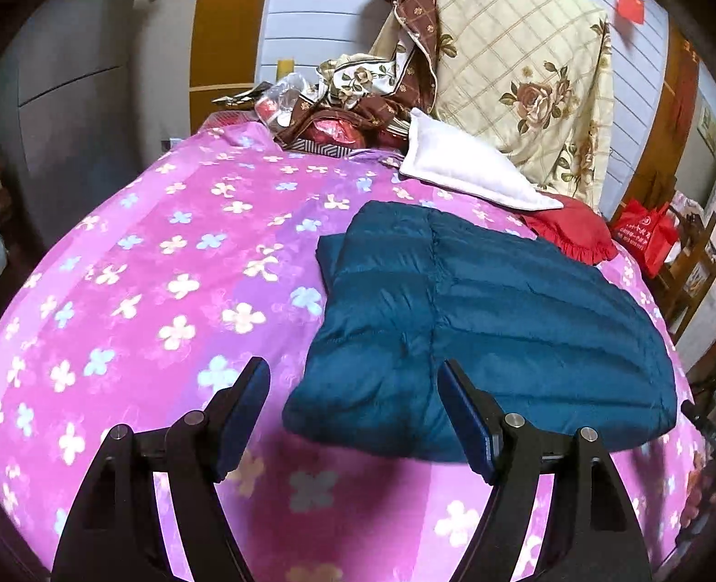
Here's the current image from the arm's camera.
How far is the spot at pixel <236, 242> from where the picture was taken? -> 346 millimeters
Of the spot at pixel <416, 245> and the spot at pixel <324, 322>, which one is farther from the camera? -> the spot at pixel <416, 245>
Compare the spot at pixel <457, 321> with the spot at pixel <169, 168>: which one is closer to the camera? -> the spot at pixel <457, 321>
distance from camera to the spot at pixel <444, 451>? -> 166 millimeters
How far from the camera would you say the spot at pixel <457, 358> is? -> 190 millimeters
Q: distance between the spot at pixel <324, 322> and the spot at pixel <236, 242>? -> 232 millimeters
